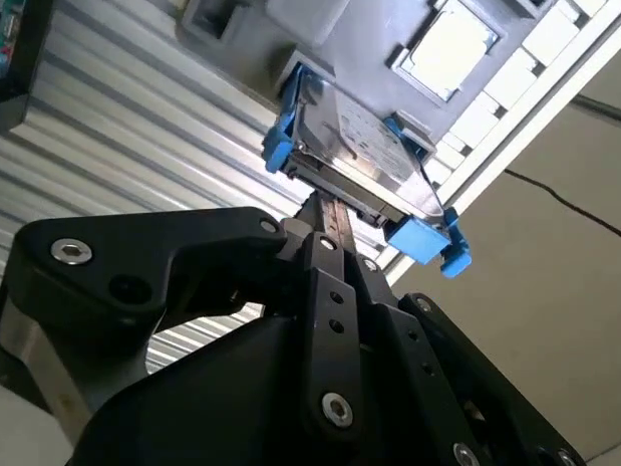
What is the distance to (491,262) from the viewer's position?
1419 millimetres

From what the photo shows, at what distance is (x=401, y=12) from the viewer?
0.280 meters

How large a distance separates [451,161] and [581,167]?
1154 mm

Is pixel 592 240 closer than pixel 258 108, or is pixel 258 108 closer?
pixel 258 108

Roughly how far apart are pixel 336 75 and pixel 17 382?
282 millimetres

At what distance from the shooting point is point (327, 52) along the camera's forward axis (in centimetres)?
29.4

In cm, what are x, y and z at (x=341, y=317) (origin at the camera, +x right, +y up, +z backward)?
(0.7, -1.8, -8.5)

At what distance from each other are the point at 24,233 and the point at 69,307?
0.016 m

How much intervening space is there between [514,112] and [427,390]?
1.048 feet

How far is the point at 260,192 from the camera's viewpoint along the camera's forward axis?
36.1cm

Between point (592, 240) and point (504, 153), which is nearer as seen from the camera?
point (504, 153)

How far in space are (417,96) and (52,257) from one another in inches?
11.70

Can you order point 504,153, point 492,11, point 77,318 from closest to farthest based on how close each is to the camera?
point 77,318 → point 492,11 → point 504,153

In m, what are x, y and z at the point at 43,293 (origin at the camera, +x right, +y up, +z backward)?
(-0.043, -0.010, -0.063)

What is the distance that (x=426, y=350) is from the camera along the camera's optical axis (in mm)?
88

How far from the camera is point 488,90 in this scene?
31.5 centimetres

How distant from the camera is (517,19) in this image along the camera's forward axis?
11.05 inches

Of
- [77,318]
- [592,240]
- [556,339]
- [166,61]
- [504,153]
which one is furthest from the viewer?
[556,339]

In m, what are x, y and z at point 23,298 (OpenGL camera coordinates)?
(-0.047, -0.011, -0.065)

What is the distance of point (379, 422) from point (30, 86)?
1.147 feet

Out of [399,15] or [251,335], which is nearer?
[251,335]

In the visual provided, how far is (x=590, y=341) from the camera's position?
1.647 m

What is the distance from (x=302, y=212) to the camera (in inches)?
5.97
